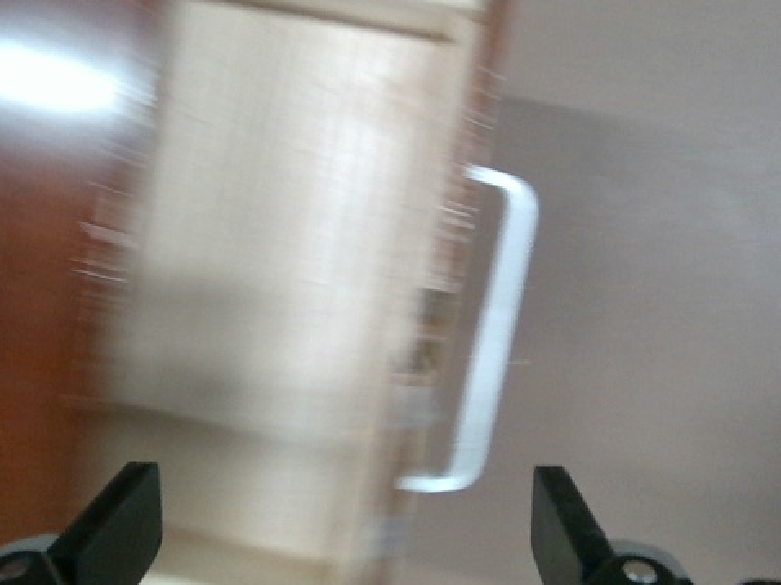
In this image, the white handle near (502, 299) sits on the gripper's right.
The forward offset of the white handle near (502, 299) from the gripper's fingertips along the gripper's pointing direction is twelve inches.
